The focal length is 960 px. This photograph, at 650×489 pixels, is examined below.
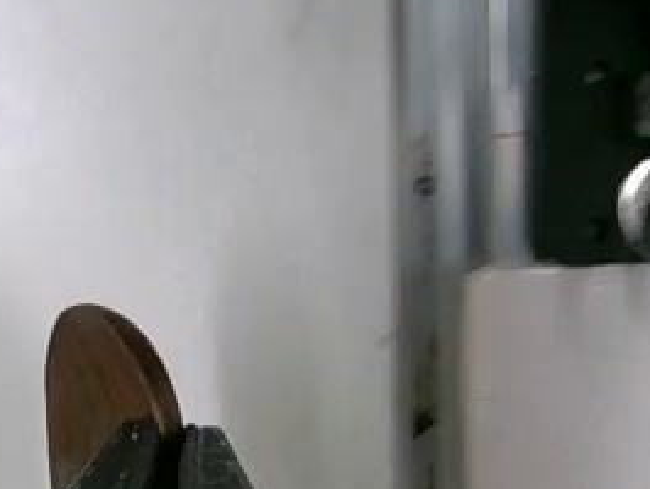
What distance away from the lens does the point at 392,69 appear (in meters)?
0.260

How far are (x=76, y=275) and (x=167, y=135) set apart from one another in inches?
1.74

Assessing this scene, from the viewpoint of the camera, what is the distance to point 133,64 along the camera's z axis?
0.249 m

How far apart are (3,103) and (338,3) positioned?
9.1cm

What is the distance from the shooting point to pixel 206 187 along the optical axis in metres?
0.255

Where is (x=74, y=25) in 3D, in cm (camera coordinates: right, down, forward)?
(-6.5, -5.6, 24.6)

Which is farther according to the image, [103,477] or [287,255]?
[287,255]

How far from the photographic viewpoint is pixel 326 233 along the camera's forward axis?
261 mm

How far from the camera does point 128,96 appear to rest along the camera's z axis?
0.250 metres

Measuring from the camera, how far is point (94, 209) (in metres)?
0.251

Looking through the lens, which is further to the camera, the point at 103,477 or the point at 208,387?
the point at 208,387

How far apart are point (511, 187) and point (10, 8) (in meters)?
0.139

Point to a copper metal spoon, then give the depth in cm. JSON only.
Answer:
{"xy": [103, 394], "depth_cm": 14.9}

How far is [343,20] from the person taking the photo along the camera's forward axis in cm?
25.6

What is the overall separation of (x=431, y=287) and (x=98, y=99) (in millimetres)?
104

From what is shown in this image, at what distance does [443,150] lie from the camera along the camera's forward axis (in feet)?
0.910

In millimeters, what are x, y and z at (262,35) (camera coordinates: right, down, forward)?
(-17, -54, 254)

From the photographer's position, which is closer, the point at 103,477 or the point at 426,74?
the point at 103,477
